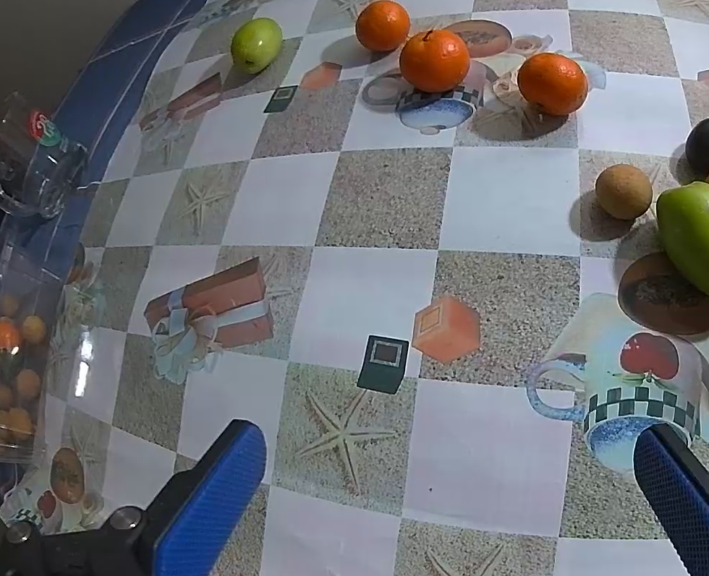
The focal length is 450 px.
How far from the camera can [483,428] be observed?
16.9 centimetres

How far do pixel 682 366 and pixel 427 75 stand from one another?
0.641 ft

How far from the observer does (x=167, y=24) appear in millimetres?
442

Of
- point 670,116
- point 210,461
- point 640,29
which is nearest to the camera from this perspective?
point 210,461

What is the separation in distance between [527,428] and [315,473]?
9.6 centimetres

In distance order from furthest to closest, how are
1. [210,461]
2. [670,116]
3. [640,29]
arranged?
[640,29], [670,116], [210,461]

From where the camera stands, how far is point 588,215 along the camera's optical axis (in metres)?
0.18

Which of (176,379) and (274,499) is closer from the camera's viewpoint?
(274,499)

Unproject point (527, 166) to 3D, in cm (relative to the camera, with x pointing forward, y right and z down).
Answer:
(20.4, 8.4, -6.2)

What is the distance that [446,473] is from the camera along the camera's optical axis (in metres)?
0.17

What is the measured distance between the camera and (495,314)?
0.607 ft

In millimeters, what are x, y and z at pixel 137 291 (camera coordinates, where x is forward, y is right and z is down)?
(278, -150, 2)

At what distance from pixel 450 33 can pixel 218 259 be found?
18.7cm

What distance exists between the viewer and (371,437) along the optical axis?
0.611 feet

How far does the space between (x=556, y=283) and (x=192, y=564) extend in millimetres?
172

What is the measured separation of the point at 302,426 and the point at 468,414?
0.253 ft

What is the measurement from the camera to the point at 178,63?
368mm

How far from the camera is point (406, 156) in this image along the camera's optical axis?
232mm

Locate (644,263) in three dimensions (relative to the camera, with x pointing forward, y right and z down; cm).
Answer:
(16.6, 12.7, -1.1)

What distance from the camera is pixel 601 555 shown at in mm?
133

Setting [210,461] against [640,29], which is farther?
[640,29]

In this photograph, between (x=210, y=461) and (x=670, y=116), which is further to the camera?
(x=670, y=116)

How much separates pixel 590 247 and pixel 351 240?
117mm
